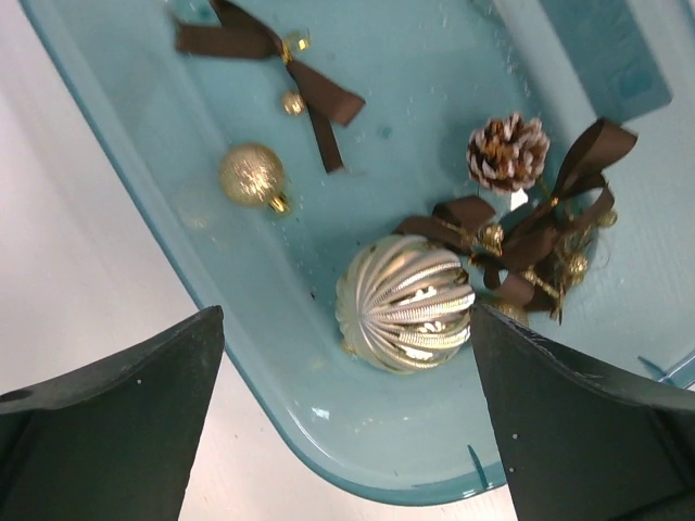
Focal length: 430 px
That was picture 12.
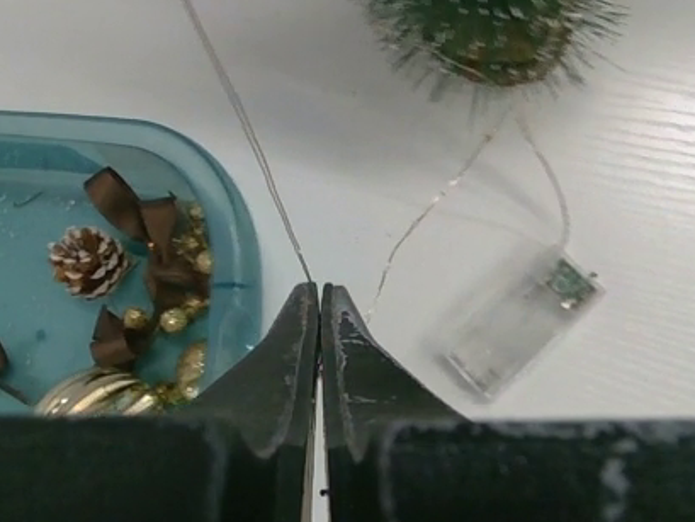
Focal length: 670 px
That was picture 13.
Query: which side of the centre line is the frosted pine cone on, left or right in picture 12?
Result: Right
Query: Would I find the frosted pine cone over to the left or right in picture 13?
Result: Left
